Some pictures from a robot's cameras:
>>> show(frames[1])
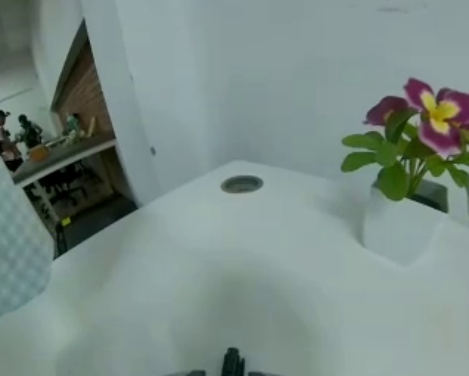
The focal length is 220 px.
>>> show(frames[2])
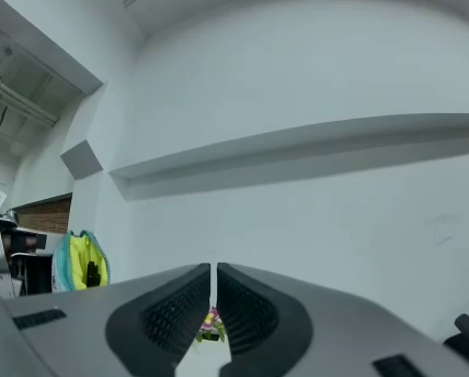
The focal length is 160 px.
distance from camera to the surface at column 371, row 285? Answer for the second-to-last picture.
roughly 15.9 cm
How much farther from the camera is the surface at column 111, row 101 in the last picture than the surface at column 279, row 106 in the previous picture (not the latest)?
31.4 cm
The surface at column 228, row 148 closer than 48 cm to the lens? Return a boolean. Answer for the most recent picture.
false
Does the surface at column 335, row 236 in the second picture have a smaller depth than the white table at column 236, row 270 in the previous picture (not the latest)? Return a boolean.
false
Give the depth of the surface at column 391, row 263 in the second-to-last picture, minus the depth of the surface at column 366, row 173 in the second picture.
-44.3 cm
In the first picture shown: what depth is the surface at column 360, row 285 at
roughly 16.1 cm
